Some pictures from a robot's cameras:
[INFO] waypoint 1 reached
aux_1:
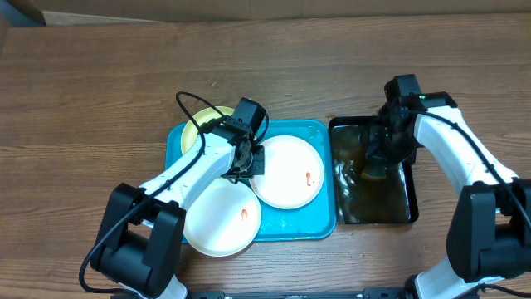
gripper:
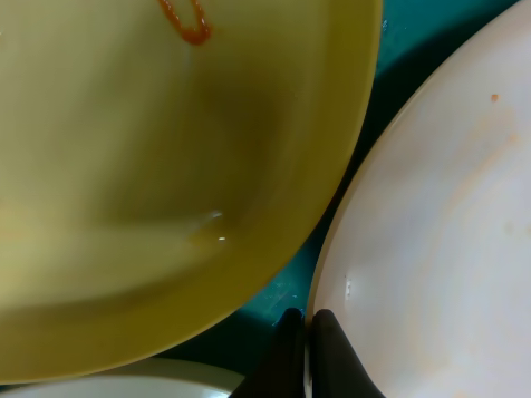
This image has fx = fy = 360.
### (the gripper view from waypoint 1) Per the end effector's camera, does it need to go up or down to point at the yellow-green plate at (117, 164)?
up

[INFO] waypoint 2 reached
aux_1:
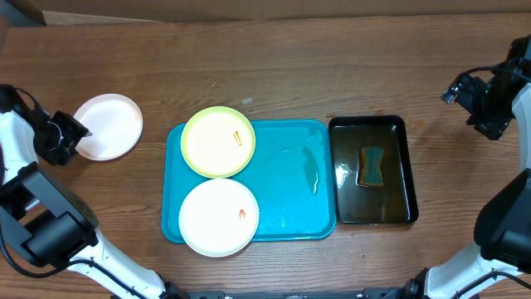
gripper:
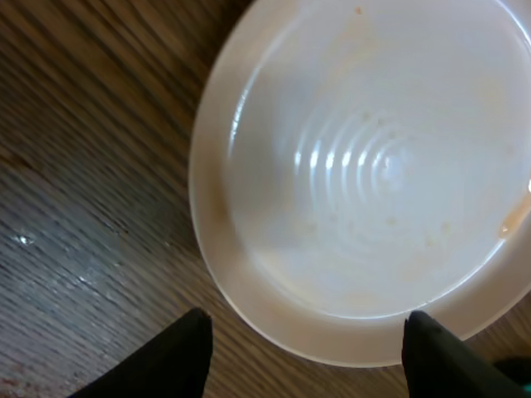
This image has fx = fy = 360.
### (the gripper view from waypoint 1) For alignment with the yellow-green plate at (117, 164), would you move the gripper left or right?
left

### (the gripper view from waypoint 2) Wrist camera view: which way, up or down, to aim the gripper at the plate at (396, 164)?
up

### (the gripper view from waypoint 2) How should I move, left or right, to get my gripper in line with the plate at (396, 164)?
right

